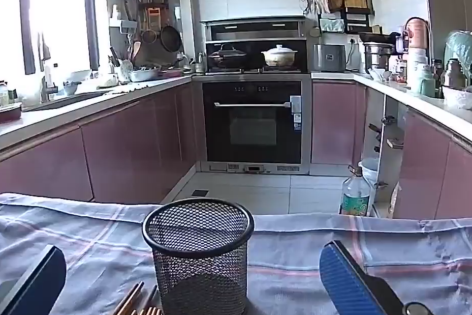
<question>Which is horizontally closer to the image's left edge, the oven @ (255, 115) or the bottle @ (356, 191)?</question>
<answer>The oven</answer>
<question>The gripper is over the oven @ (255, 115) and must go to the bottle @ (356, 191). Which way across the image should it move, right or left?</question>
<answer>Right</answer>
<question>If you slide a sheet of paper up over the printed photo from its bottom edge, which of the oven @ (255, 115) or the bottle @ (356, 191) gets hidden first?</question>
<answer>The bottle</answer>
<question>Turn the image upside down: which of the bottle @ (356, 191) or the oven @ (255, 115) would now appear higher?</question>
<answer>The bottle</answer>
